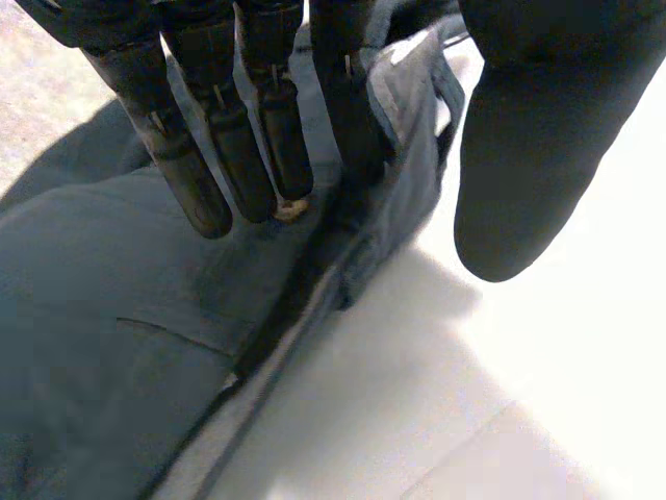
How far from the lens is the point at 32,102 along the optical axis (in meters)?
0.47

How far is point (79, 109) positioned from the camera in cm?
49.1

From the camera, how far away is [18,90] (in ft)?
1.50

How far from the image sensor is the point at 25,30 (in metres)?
0.44

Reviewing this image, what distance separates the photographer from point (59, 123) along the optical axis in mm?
488

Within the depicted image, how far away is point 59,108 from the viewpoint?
1.580 ft
